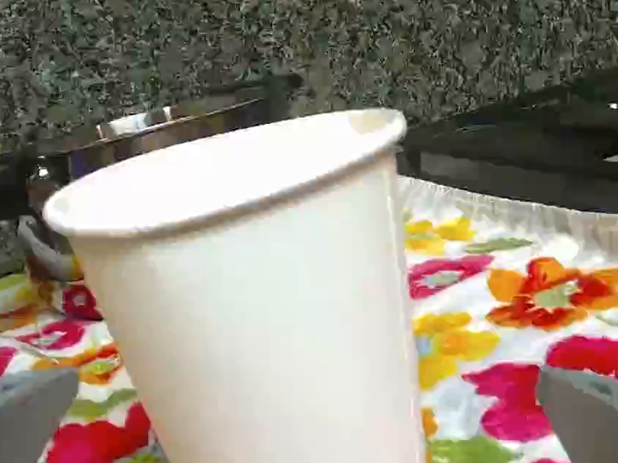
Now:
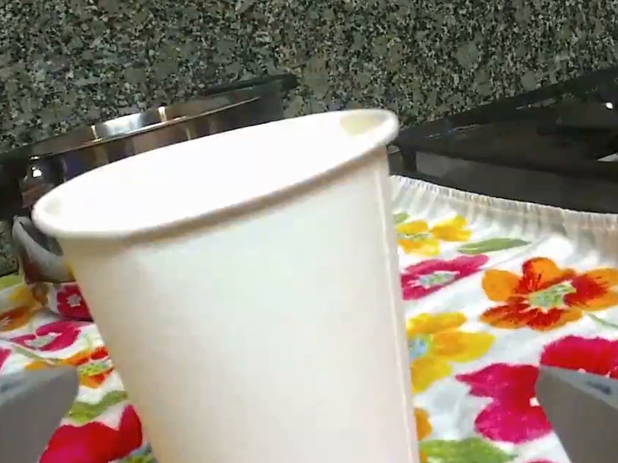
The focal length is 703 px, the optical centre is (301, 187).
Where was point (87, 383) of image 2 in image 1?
[92, 382]
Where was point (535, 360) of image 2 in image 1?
[540, 359]
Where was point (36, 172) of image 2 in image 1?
[42, 171]
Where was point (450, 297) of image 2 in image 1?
[456, 296]
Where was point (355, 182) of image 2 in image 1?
[362, 182]
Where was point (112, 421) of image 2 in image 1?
[118, 419]
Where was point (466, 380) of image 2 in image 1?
[471, 379]
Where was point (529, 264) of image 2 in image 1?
[534, 264]
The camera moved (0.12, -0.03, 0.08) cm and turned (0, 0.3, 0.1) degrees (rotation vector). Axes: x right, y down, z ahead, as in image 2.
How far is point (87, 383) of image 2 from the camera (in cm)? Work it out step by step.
In image 1: (92, 382)
Lens distortion: small
Without the rotation = (92, 382) rotated by (0, -0.3, -0.1) degrees = (88, 383)
Shift in x = 88 - 87 = 1 px, too small to triangulate
Estimated depth ≈ 32.1 cm
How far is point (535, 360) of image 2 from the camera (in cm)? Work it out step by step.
In image 1: (540, 359)
Lens distortion: small
Without the rotation = (540, 359) rotated by (0, -0.3, -0.1) degrees = (536, 358)
Shift in y = 358 - 360 = -2 px, too small to triangulate
Estimated depth ≈ 25.4 cm
